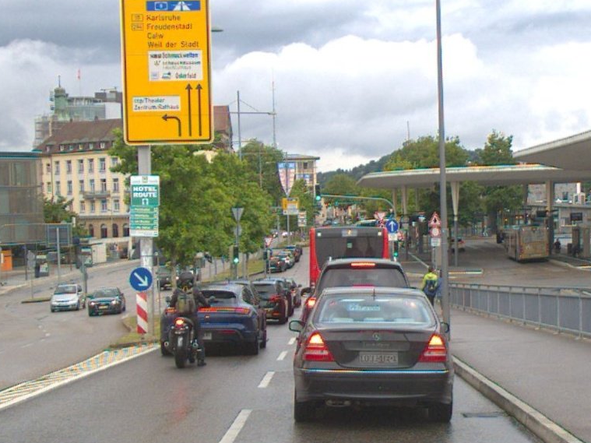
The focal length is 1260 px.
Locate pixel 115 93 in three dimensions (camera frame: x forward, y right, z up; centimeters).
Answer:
(3306, -463, 316)

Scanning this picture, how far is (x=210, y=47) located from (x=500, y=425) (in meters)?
21.6

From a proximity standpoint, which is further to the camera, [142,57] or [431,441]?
[142,57]

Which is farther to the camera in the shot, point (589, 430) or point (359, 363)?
point (359, 363)

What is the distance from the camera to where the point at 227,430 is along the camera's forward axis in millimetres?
12638

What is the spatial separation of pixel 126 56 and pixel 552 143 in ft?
96.5

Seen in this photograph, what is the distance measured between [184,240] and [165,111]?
1043 cm

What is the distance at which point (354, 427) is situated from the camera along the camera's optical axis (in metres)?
12.7

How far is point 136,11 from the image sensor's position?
33112 mm

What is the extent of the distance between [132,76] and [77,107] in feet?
5.33

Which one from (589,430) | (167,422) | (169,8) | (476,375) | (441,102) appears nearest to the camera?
(589,430)

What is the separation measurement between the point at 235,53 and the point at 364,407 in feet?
68.1

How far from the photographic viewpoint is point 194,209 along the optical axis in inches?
2102

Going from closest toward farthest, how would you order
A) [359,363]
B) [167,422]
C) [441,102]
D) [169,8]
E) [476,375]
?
[359,363] → [167,422] → [476,375] → [441,102] → [169,8]

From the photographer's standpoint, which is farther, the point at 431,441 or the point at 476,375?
the point at 476,375

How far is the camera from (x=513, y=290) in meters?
35.0

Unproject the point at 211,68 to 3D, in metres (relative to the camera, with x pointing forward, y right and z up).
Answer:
(33.15, -2.18, 3.78)

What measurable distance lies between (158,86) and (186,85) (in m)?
0.73

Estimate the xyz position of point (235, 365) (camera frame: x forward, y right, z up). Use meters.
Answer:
(22.04, -1.04, -2.41)

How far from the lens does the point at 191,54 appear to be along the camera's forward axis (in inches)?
1305

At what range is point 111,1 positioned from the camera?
3290 cm

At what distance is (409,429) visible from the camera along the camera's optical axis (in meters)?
12.6

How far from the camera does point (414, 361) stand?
1244 centimetres
